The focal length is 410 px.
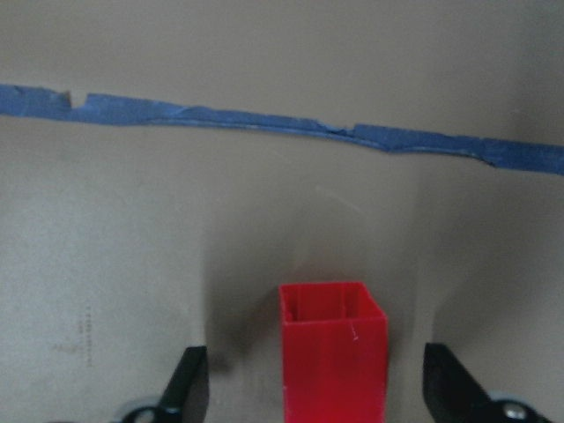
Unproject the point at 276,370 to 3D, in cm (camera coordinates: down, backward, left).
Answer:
(6.0, -15.5, 0.3)

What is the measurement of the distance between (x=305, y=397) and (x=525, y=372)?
0.097 m

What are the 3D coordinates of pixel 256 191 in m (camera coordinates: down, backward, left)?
(-0.007, -0.144, 0.010)

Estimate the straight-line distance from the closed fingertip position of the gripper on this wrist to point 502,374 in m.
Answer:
0.074

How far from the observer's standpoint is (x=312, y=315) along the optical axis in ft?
0.454

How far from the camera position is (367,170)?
144 mm

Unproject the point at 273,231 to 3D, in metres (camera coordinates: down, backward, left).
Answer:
(0.007, -0.146, 0.004)

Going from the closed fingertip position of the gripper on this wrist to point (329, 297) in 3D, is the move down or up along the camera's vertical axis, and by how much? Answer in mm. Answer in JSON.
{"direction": "up", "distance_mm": 28}

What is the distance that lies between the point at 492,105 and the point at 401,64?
0.036 meters

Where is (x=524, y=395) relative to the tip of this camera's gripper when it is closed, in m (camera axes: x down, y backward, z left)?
(0.016, -0.002, -0.084)

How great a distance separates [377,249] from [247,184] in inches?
2.08

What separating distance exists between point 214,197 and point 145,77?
0.046 m

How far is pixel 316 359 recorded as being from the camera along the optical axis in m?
0.120

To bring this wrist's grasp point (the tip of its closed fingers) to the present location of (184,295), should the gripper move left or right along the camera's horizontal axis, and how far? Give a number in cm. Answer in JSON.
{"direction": "left", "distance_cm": 4.8}

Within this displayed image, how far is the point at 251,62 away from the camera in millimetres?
137

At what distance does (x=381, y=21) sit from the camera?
13.7cm

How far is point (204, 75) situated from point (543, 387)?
0.176 metres

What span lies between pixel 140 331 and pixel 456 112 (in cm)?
13.8

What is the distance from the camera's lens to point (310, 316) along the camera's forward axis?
138 millimetres

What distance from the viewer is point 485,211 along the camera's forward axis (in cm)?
14.9

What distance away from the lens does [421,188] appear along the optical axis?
0.481ft

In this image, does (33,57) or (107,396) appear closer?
(33,57)

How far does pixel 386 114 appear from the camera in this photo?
14.2 cm
